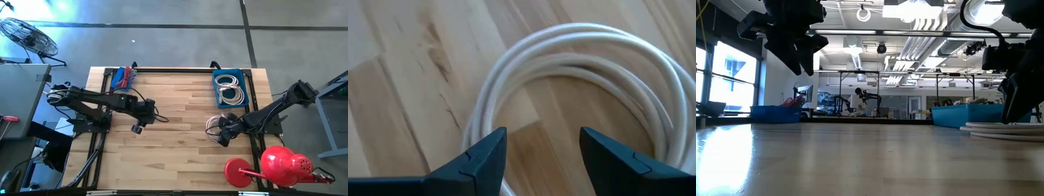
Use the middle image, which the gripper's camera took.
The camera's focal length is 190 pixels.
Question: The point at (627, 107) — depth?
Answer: Approximately 13.1 centimetres

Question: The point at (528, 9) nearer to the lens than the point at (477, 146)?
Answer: Nope

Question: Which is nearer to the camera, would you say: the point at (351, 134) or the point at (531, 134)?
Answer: The point at (531, 134)

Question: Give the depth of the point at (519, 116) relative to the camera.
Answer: Approximately 14.2 centimetres

